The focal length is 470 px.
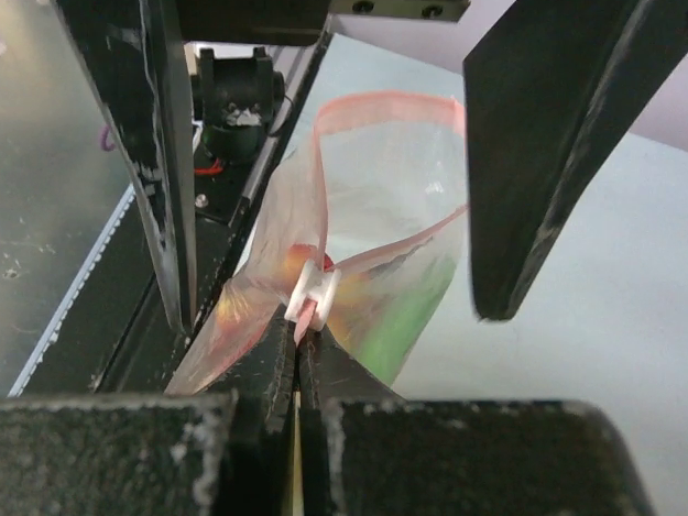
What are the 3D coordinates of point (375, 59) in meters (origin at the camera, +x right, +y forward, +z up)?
(0.044, 0.676, 0.281)

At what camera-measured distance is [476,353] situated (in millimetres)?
505

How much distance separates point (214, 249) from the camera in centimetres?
48.8

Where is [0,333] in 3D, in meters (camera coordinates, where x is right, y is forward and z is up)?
(-0.315, 0.403, -0.070)

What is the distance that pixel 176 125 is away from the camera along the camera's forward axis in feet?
0.298

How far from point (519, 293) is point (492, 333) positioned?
423mm

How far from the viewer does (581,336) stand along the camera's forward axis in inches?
21.39

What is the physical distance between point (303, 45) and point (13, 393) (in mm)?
414

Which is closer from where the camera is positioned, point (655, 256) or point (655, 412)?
point (655, 412)

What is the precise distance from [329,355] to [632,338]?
1.858 ft

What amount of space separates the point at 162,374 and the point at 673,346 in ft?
1.821

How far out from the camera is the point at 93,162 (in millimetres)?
502

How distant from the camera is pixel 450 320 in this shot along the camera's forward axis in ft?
1.694

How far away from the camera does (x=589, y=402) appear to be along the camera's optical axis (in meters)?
0.510

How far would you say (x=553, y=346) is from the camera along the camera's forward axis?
0.529m

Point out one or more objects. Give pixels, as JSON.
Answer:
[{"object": "pinkish-red zipper", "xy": [385, 248]}]

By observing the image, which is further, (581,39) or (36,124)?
(36,124)

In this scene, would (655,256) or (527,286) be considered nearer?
(527,286)
